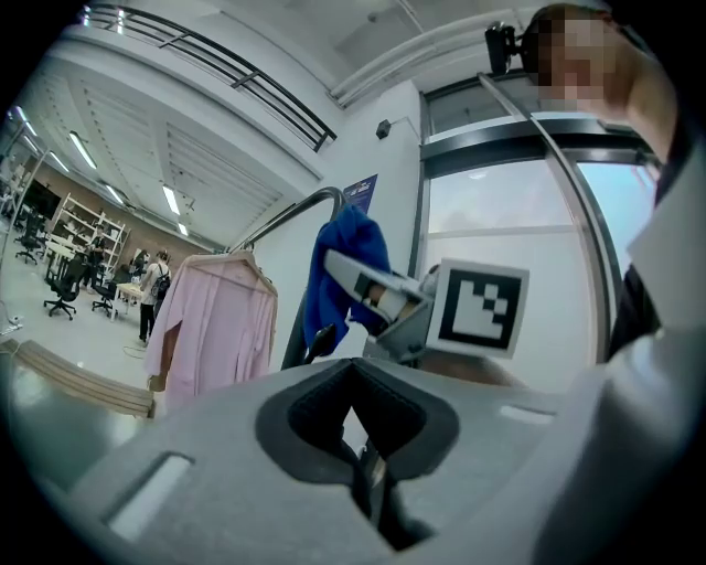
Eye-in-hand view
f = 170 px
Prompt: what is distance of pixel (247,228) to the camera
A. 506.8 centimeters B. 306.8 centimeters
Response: B.

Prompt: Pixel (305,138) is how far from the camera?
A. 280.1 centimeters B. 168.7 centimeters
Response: B.

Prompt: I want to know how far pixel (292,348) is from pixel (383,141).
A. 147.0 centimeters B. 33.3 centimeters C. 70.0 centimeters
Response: A.

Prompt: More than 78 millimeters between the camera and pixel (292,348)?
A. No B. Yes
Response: B.

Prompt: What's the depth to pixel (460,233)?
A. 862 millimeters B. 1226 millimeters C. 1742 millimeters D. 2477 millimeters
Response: A.

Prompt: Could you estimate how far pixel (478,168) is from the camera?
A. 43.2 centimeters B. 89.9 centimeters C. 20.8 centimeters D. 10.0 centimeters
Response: B.

